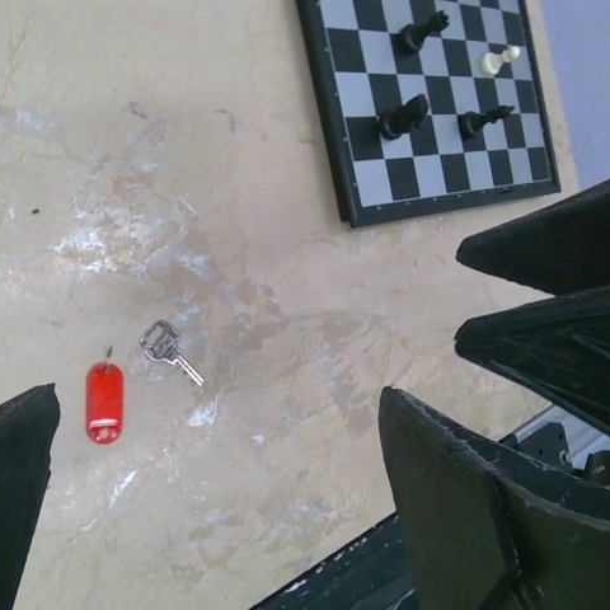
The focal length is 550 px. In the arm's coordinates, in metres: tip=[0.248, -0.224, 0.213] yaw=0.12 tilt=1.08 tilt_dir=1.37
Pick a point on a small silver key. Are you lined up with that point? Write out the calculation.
Small silver key: pixel (158, 342)
Spot straight below the gripper: (55, 393)
Gap right in the picture: about 0.062 m
Gap up in the picture: about 0.034 m
Picture right, in the arm's axes = (cos(yaw), sin(yaw)) = (cos(0.12), sin(0.12)) = (0.993, 0.120)
Picture up, in the arm's axes = (-sin(yaw), cos(yaw)) = (-0.120, 0.993)
Move = gap right * picture right + gap up * picture up = 0.062 * (0.993, 0.120) + 0.034 * (-0.120, 0.993) = (0.057, 0.041) m
Goal = tip + move = (0.248, -0.224) + (0.057, 0.041) = (0.305, -0.183) m
Length of the move = sqrt(0.057^2 + 0.041^2) = 0.070 m
Lined up (within 0.02 m)? 0.070 >= 0.02, so no
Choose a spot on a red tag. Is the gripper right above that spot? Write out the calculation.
Red tag: pixel (106, 375)
Spot straight below the gripper: (55, 393)
Gap right in the picture: about 0.029 m
Gap up in the picture: about 0.012 m
Picture right, in the arm's axes = (cos(yaw), sin(yaw)) = (cos(0.12), sin(0.12)) = (0.993, 0.120)
Picture up, in the arm's axes = (-sin(yaw), cos(yaw)) = (-0.120, 0.993)
Move = gap right * picture right + gap up * picture up = 0.029 * (0.993, 0.120) + 0.012 * (-0.120, 0.993) = (0.027, 0.015) m
Goal = tip + move = (0.248, -0.224) + (0.027, 0.015) = (0.275, -0.209) m
Length of the move = sqrt(0.027^2 + 0.015^2) = 0.031 m
Lined up (within 0.02 m)? 0.031 >= 0.02, so no
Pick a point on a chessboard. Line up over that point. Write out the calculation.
Chessboard: pixel (431, 172)
Spot straight below the gripper: (55, 393)
Gap right in the picture: about 0.301 m
Gap up in the picture: about 0.194 m
Picture right, in the arm's axes = (cos(yaw), sin(yaw)) = (cos(0.12), sin(0.12)) = (0.993, 0.120)
Picture up, in the arm's axes = (-sin(yaw), cos(yaw)) = (-0.120, 0.993)
Move = gap right * picture right + gap up * picture up = 0.301 * (0.993, 0.120) + 0.194 * (-0.120, 0.993) = (0.276, 0.229) m
Goal = tip + move = (0.248, -0.224) + (0.276, 0.229) = (0.524, 0.005) m
Length of the move = sqrt(0.276^2 + 0.229^2) = 0.359 m
Lined up before the move (within 0.02 m)? 0.359 >= 0.02, so no
